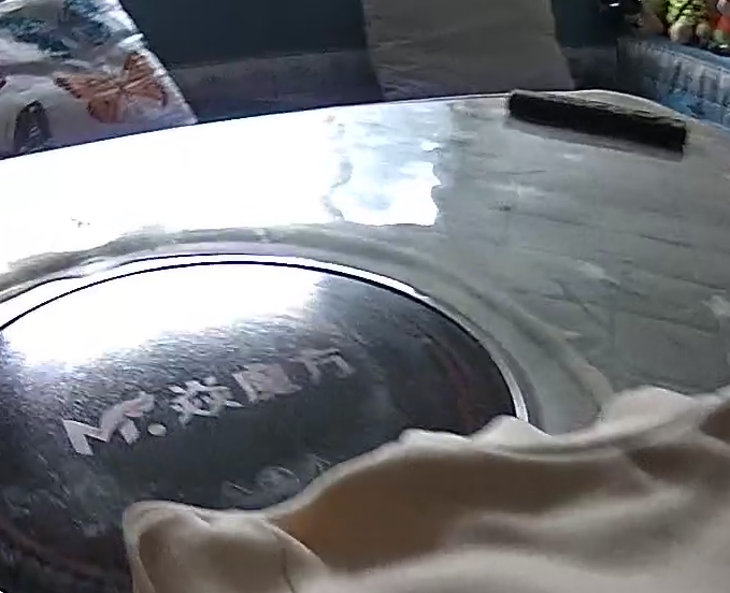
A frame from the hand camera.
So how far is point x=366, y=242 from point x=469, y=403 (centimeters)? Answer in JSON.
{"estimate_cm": 14.4}

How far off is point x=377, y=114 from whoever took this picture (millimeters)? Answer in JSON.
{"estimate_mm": 651}

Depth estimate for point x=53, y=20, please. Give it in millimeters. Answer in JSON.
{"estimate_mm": 1494}

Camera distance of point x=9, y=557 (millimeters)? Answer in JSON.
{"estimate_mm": 216}

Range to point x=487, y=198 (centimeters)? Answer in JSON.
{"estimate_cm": 49.3}

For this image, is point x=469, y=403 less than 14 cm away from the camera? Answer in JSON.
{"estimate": false}

